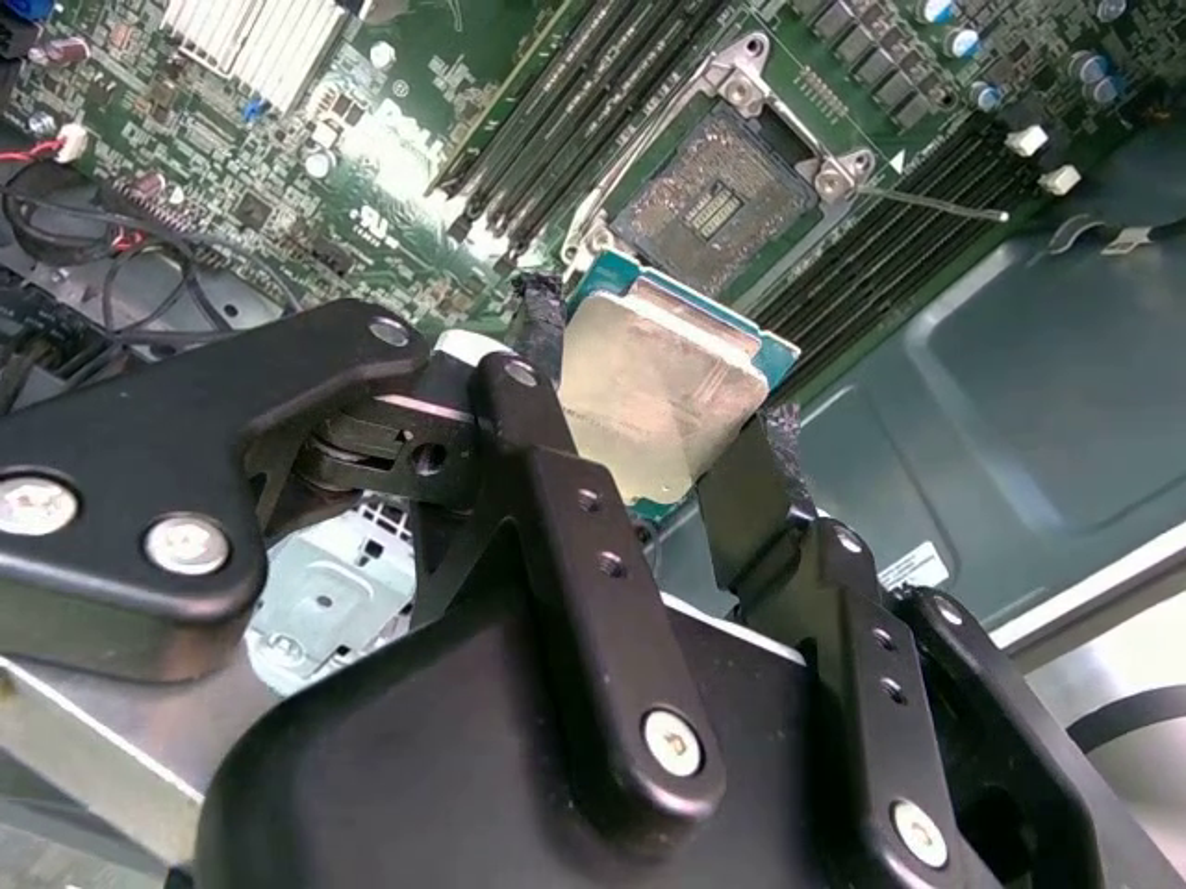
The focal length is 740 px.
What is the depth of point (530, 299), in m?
0.138
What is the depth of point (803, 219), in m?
0.270
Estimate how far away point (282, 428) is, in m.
0.082
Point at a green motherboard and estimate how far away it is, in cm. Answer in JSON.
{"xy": [404, 152], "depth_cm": 26.3}
